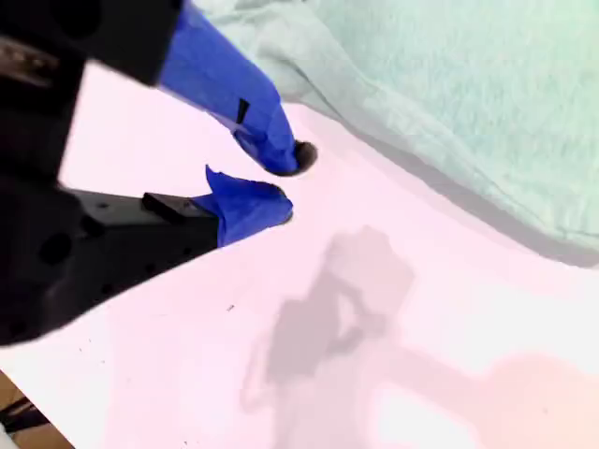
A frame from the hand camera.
[request] Distance of the spot at pixel column 303, row 126 from the lens? Use centimeters.
[reply] 17.3
[request] Please report the distance between the lens and the spot at pixel column 494, row 260. Use centimeters.
[reply] 12.3
[request] Is the spot at pixel column 571, row 264 out past 20 cm from the camera? (Y/N)
[reply] N
